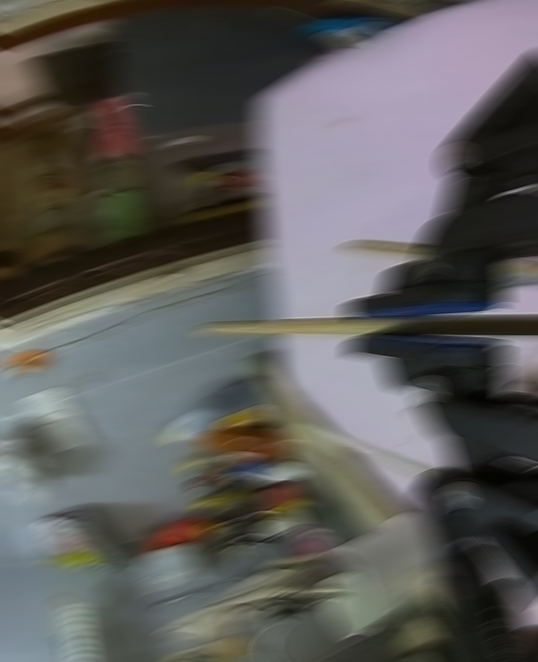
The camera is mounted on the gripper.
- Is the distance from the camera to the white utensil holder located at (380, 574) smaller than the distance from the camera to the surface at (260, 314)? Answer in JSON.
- {"value": true}
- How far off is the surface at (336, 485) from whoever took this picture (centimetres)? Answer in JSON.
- {"value_cm": 55.0}
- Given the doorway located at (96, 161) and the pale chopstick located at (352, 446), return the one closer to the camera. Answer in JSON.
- {"value": "pale chopstick"}
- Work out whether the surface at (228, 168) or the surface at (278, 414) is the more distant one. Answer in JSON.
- {"value": "surface at (228, 168)"}
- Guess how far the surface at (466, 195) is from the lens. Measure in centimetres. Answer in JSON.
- {"value_cm": 6.0}
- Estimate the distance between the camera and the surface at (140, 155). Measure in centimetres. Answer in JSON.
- {"value_cm": 101.7}
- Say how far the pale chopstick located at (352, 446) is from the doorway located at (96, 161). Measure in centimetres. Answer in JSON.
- {"value_cm": 186.0}
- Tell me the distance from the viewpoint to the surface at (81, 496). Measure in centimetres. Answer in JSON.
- {"value_cm": 78.0}
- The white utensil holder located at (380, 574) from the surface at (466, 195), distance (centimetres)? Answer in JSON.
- {"value_cm": 27.4}
